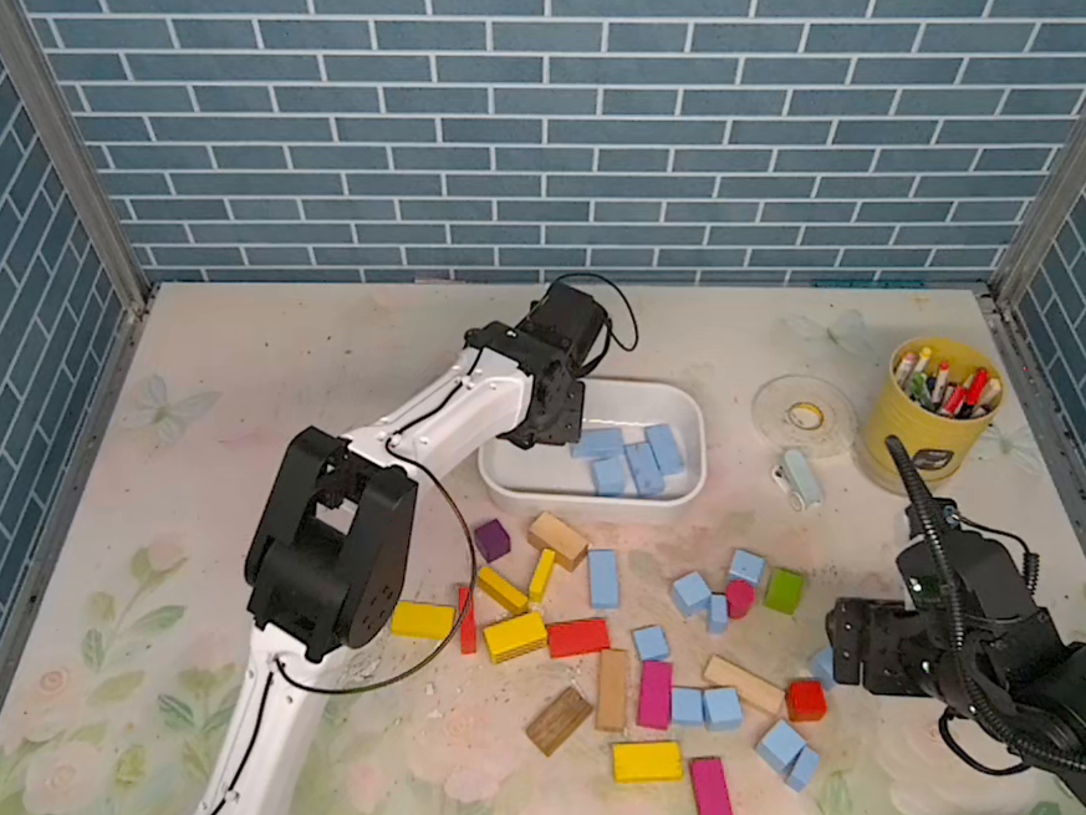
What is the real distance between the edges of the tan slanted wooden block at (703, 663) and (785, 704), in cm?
8.4
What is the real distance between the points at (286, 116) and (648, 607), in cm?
68.7
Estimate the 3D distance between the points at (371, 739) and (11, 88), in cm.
78.7
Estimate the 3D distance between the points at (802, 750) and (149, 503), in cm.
73.9
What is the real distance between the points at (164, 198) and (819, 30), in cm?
80.8
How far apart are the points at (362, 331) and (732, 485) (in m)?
0.514
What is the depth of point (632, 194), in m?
1.155
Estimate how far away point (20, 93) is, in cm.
100.5
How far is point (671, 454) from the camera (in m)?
1.058
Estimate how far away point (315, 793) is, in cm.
83.0
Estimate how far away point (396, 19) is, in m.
0.972
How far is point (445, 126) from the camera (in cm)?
108.4
